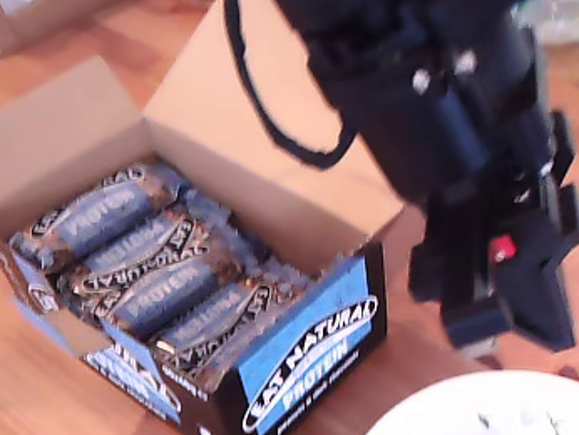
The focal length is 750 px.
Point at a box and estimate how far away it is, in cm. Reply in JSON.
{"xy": [77, 129], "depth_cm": 53.7}
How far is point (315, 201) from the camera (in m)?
0.482
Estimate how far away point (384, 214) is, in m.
0.458
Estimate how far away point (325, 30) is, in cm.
21.3
